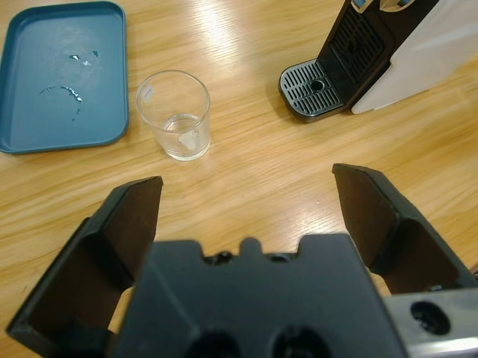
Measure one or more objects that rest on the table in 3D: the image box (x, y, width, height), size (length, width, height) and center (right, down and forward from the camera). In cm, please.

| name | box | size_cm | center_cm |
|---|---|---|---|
| clear glass cup | [136, 70, 75, 91] | [8.6, 7.6, 7.9] | [-7.2, -7.3, 27.1] |

